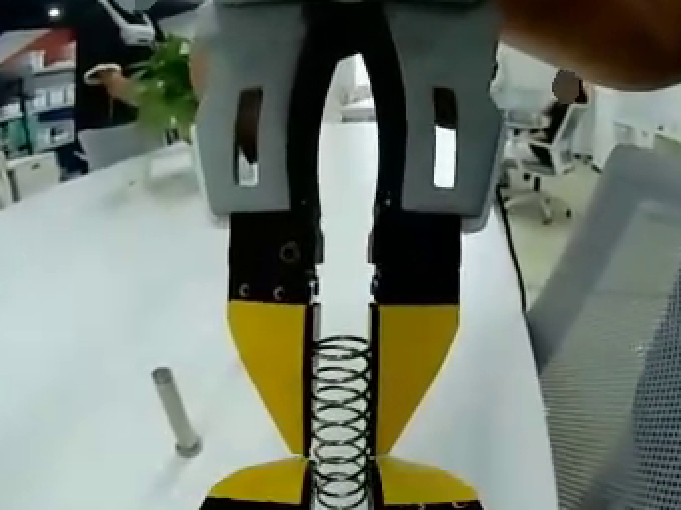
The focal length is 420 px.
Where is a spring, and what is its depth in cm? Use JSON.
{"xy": [339, 421], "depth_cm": 10.7}
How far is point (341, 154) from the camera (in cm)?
106.0
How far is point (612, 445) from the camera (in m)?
0.208
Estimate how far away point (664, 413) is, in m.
0.174
